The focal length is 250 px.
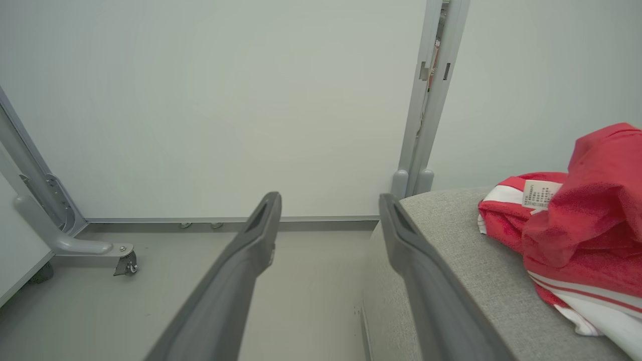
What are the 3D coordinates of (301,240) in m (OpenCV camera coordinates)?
(-0.056, 0.179, 0.724)

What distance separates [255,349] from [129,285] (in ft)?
1.239

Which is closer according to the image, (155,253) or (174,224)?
(155,253)

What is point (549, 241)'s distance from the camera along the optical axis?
0.189m

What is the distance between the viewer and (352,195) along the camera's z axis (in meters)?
0.670

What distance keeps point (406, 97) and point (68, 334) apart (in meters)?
0.898

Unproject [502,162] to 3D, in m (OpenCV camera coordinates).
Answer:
(0.463, -0.043, 0.616)

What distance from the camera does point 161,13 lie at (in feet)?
1.463

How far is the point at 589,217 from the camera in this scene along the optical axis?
0.173 meters

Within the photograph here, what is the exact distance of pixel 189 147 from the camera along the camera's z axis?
592 millimetres

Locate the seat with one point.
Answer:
(452, 260)

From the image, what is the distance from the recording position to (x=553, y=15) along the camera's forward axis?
1.462 ft

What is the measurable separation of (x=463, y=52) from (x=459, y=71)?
3.7 centimetres

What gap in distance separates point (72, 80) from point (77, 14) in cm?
13.8

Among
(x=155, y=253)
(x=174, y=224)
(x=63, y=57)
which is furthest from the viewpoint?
(x=174, y=224)

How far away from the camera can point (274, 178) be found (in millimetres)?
640

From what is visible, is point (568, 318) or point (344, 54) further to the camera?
point (344, 54)

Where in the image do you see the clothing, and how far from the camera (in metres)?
[576,240], 0.173 metres

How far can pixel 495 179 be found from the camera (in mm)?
642
